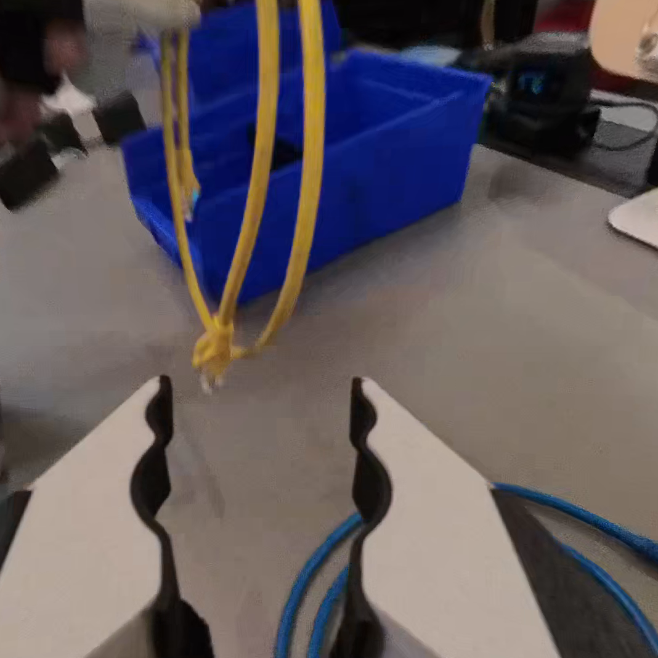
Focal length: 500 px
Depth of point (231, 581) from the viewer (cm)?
25.1

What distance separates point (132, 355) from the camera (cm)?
42.5

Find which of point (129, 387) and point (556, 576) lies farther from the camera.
point (129, 387)

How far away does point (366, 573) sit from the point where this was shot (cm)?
7.0

